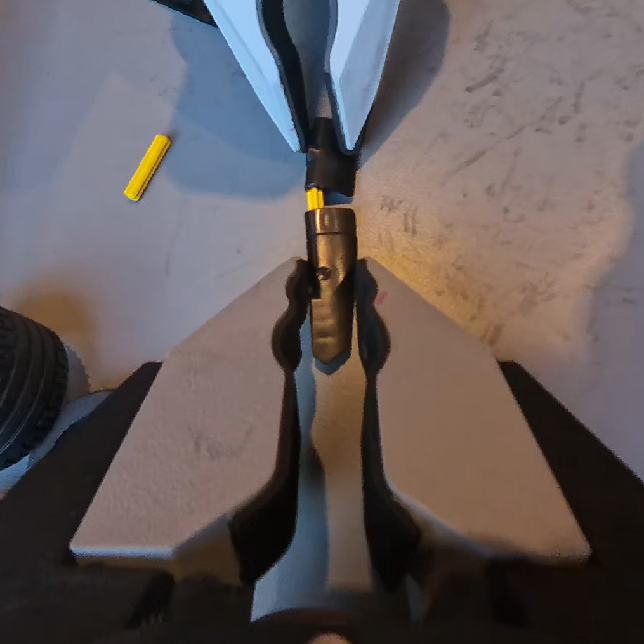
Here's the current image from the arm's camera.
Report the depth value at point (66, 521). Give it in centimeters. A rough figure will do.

7 cm

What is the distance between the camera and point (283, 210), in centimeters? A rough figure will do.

16 cm

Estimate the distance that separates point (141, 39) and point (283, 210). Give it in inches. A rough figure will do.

3 in

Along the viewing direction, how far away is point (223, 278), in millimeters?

159 mm

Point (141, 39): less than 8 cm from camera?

no

